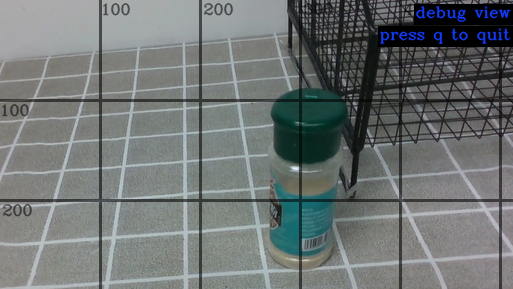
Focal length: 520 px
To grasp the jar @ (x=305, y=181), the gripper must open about 3.5 centimeters.
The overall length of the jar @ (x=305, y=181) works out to 10.6 centimeters.
